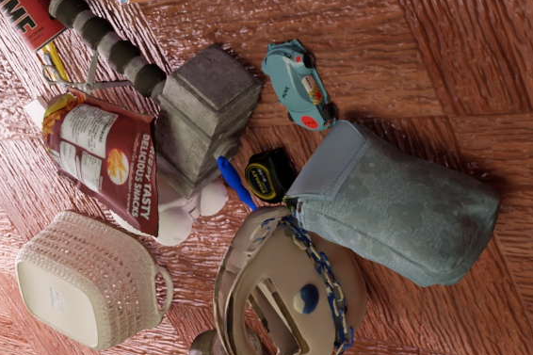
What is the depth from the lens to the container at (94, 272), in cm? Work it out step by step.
Opposite edges: (26, 242), (160, 323)
Physical span across the line of sight: about 25.2 cm
Span in the image = sqrt((160 - 26)^2 + (323 - 242)^2) = 157 px
Focal length: about 860 px
Depth = focal length * physical span / span in the image = 860 * 25.2 / 157 = 138.0 cm
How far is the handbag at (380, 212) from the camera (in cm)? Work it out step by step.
Opposite edges: (304, 164), (482, 253)
Physical span across the line of sight: about 19.4 cm
Span in the image = sqrt((482 - 304)^2 + (253 - 164)^2) = 199 px
Depth = focal length * physical span / span in the image = 860 * 19.4 / 199 = 83.8 cm
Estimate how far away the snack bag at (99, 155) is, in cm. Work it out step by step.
Opposite edges: (49, 101), (154, 236)
Physical span across the line of sight: about 20.2 cm
Span in the image = sqrt((154 - 49)^2 + (236 - 101)^2) = 171 px
Depth = focal length * physical span / span in the image = 860 * 20.2 / 171 = 101.6 cm
